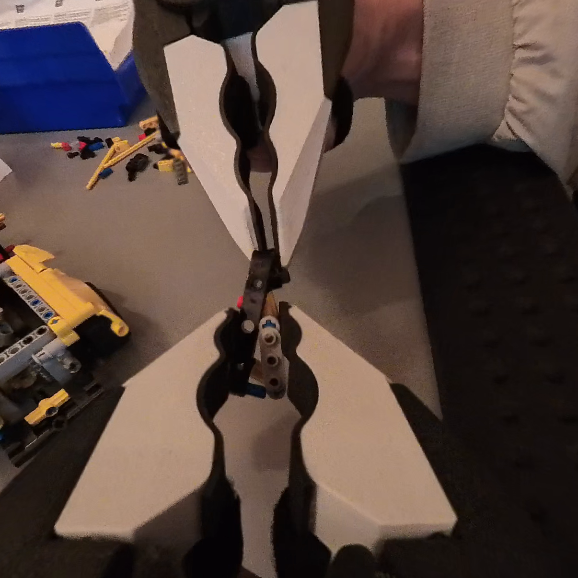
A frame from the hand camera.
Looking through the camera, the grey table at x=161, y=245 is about 320 mm away.
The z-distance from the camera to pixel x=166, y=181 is 388 mm.
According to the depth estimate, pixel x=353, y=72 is 254 mm from the camera.
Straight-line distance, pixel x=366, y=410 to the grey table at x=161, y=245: 272 mm.
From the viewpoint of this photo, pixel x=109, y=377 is 231 mm away.
